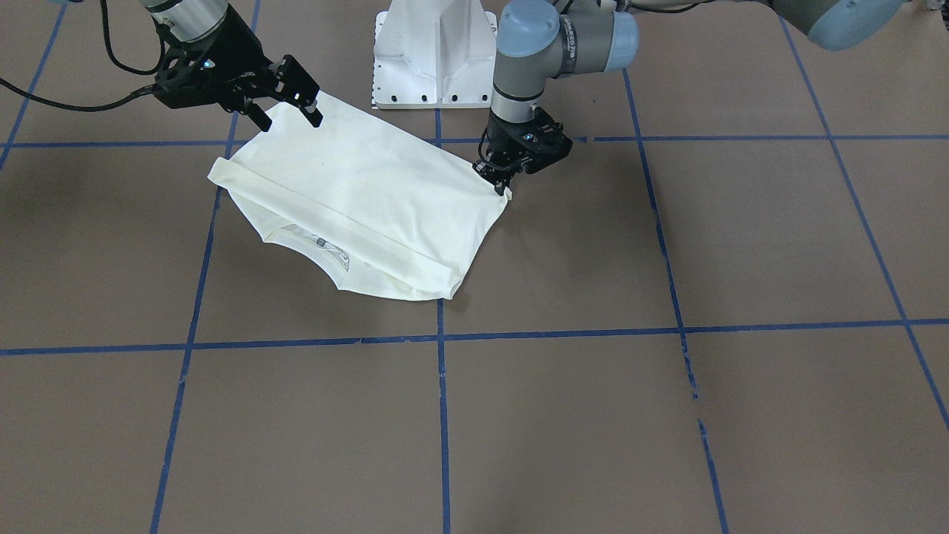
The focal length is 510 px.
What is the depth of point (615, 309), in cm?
86.9
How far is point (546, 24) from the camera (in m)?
0.633
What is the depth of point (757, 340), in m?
0.852
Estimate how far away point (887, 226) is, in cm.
96.8
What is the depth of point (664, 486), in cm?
75.0
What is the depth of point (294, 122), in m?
0.970
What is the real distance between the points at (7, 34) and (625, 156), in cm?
129.5
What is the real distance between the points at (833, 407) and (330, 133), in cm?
98.4
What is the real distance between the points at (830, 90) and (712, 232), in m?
0.490
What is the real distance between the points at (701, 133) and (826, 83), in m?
0.342
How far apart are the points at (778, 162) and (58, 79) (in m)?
1.440
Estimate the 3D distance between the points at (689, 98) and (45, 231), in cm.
123.6
